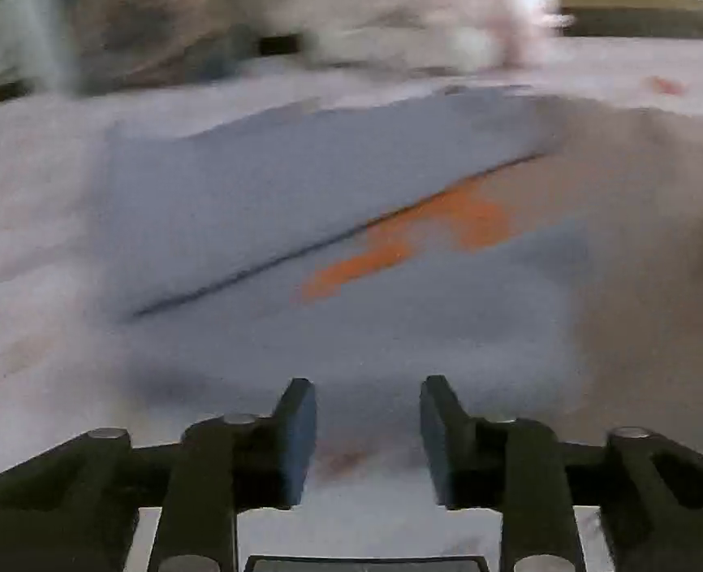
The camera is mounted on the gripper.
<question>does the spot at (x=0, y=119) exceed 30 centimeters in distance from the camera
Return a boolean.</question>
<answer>true</answer>
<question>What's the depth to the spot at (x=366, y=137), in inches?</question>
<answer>16.3</answer>
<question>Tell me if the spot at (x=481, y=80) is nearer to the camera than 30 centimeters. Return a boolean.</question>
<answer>false</answer>
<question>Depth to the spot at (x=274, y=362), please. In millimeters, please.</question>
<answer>285</answer>
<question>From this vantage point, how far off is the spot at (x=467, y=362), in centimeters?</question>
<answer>27.7</answer>
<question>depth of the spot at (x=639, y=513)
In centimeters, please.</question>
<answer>7.1</answer>
